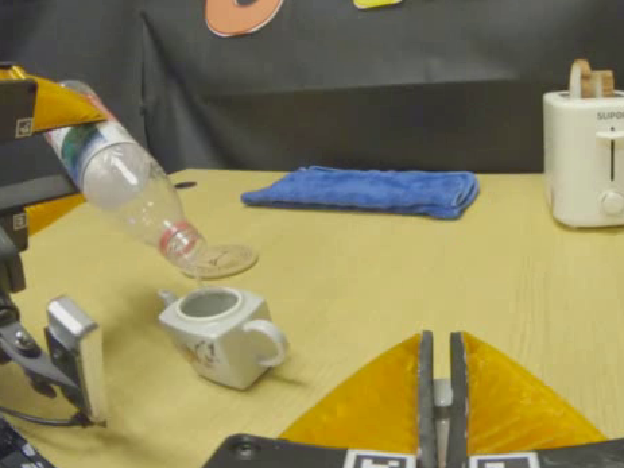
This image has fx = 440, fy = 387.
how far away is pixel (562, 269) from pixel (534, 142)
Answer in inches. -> 14.1
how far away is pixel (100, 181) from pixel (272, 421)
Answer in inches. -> 7.9
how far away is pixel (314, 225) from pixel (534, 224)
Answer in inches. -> 11.4
